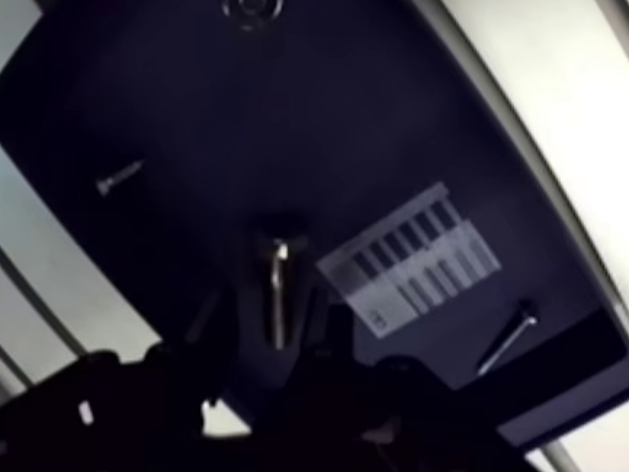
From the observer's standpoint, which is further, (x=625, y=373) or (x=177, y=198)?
(x=177, y=198)

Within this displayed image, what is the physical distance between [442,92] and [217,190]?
7.8 centimetres

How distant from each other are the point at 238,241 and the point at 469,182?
0.257ft

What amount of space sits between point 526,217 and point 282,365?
0.337ft

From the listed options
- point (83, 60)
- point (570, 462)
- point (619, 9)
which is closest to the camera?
point (619, 9)

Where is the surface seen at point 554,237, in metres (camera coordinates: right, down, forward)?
(0.076, 0.000, 0.166)

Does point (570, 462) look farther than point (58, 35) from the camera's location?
Yes

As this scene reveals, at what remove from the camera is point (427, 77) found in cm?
15.5

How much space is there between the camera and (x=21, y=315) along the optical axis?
0.23 metres

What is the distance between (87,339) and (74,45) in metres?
0.13

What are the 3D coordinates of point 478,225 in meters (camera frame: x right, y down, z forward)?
(0.051, -0.003, 0.169)

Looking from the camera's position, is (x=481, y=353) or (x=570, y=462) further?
(x=570, y=462)

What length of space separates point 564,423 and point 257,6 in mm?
166

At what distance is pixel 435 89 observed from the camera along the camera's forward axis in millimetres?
156

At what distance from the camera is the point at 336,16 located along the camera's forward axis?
154 mm

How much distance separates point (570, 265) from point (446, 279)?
0.04 m

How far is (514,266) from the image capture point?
6.79 inches

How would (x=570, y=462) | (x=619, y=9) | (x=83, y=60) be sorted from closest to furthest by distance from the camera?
(x=619, y=9), (x=83, y=60), (x=570, y=462)

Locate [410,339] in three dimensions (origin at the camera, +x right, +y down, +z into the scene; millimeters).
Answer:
(33, 36, 190)

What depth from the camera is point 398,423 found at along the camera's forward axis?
111 mm

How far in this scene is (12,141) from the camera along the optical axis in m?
0.17

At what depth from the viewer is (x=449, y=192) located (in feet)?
0.55

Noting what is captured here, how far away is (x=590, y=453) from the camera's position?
204 millimetres
